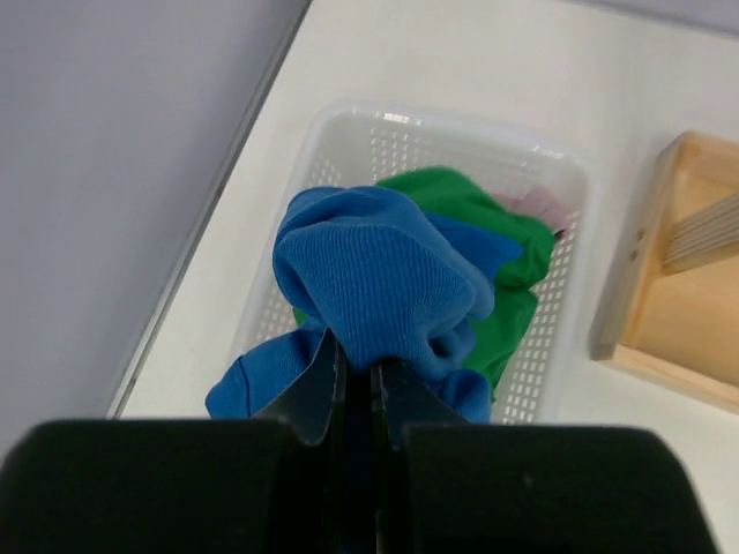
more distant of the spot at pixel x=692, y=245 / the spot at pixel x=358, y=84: the spot at pixel x=358, y=84
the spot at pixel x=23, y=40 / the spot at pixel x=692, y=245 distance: 0.523 meters
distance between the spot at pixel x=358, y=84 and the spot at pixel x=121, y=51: 0.254 meters
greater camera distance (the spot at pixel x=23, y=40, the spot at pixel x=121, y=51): the spot at pixel x=121, y=51
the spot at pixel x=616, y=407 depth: 0.434 meters
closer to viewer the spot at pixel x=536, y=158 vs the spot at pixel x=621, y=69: the spot at pixel x=536, y=158
